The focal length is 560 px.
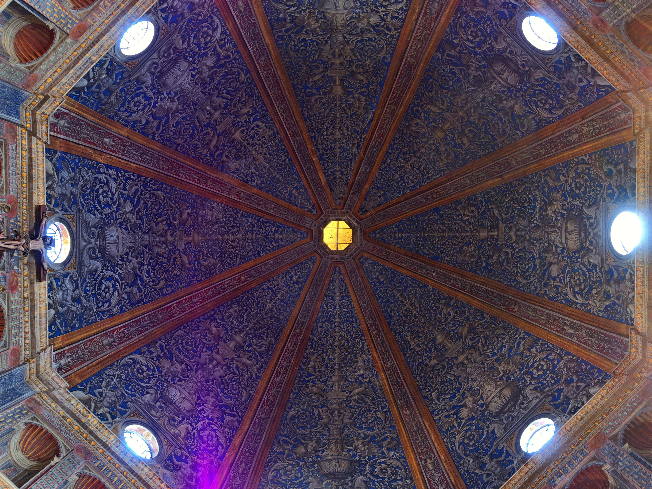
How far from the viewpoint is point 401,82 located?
16.6 meters

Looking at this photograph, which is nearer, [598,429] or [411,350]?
[598,429]

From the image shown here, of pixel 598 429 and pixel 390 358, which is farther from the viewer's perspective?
pixel 390 358

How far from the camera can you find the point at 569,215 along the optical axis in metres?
15.1

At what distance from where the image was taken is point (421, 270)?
18.3m

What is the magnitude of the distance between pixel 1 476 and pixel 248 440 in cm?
658

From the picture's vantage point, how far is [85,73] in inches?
498

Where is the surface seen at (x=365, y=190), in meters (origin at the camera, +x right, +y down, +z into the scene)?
(1.32, -1.81, 18.66)

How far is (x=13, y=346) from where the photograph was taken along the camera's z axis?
12159 mm

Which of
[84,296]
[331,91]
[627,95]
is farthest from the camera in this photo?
[331,91]

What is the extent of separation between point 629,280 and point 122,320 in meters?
13.1

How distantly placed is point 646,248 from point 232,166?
11752 millimetres

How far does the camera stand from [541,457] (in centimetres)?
1350

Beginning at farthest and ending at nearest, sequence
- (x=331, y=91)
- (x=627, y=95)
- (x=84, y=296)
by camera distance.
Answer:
1. (x=331, y=91)
2. (x=84, y=296)
3. (x=627, y=95)

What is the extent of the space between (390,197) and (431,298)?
11.8 feet

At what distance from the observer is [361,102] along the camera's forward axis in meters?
17.4

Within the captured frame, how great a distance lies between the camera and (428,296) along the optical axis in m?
18.1

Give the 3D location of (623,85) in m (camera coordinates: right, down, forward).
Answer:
(6.52, -3.48, 12.10)

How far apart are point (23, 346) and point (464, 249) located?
12.5 m

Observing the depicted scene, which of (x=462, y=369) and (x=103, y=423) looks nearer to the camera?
(x=103, y=423)

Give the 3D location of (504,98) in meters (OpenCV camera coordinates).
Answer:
(5.00, -4.09, 15.52)

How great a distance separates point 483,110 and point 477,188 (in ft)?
8.01

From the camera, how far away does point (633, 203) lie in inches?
502
